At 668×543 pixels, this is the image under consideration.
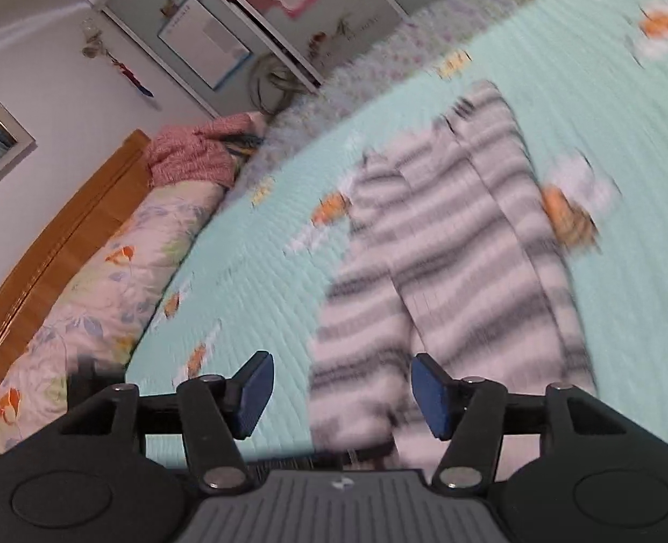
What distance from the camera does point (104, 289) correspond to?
3.361 feet

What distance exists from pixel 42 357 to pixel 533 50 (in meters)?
1.270

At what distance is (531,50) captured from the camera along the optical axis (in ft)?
1.625

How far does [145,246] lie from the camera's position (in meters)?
1.174

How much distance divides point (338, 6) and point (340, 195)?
1.987m

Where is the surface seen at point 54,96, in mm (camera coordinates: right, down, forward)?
(-1610, -990, 1715)

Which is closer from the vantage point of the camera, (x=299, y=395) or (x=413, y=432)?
(x=413, y=432)

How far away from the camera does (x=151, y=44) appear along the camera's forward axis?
2301 millimetres

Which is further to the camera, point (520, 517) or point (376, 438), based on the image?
point (376, 438)

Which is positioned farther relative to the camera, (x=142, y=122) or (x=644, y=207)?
(x=142, y=122)

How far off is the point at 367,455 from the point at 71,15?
310.3 cm

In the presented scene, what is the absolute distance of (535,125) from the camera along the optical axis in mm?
382

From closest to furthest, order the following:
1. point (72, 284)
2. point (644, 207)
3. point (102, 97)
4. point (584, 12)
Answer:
point (644, 207) < point (584, 12) < point (72, 284) < point (102, 97)

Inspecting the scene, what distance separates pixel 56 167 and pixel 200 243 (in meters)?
1.205

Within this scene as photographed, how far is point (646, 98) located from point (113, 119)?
2.499 meters

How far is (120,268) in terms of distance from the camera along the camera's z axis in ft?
3.566

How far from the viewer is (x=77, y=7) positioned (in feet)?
6.368

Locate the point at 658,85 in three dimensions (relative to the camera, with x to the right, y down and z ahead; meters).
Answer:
(0.320, -0.184, 0.266)

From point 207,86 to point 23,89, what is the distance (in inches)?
51.55

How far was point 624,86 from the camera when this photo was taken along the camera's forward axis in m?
0.304

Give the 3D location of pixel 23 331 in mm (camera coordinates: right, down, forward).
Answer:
(-1231, 241, 1222)

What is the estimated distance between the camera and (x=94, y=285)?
103.6 cm

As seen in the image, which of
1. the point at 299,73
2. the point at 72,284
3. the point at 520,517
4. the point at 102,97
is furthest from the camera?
the point at 299,73
